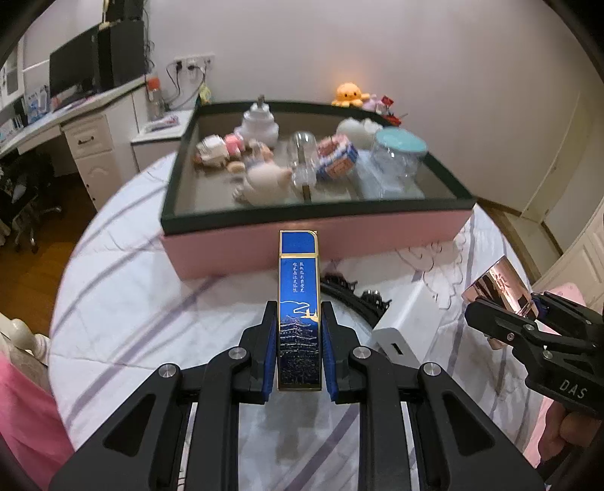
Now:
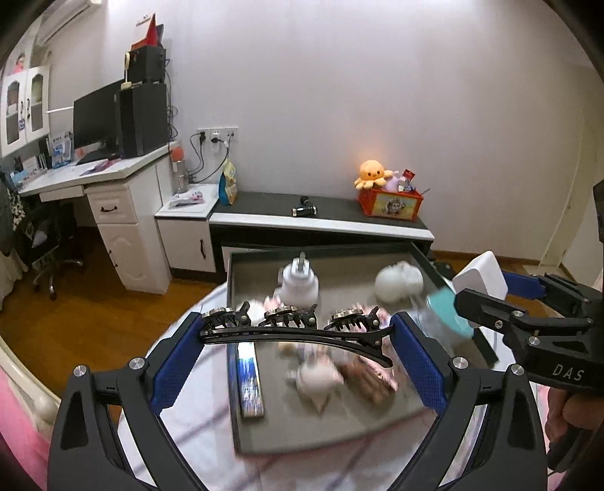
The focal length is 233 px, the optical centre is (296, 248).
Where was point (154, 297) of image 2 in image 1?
hidden
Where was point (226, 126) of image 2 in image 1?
[202, 54]
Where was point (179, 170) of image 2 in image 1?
[155, 98]
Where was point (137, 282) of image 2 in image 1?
hidden
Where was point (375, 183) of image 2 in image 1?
[351, 104]
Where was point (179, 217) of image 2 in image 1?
[155, 140]
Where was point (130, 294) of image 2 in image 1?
hidden
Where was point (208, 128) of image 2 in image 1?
[185, 57]
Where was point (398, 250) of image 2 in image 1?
[361, 116]
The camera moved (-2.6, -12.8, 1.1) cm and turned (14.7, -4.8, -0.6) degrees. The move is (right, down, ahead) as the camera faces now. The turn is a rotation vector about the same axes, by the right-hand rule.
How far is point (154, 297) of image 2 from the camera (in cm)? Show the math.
In image 1: hidden, so can't triangulate
Estimated depth ≈ 112.9 cm
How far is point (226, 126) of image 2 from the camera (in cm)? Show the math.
In image 1: (202, 54)
Lens distortion: too large to triangulate
Estimated depth ≈ 112.9 cm
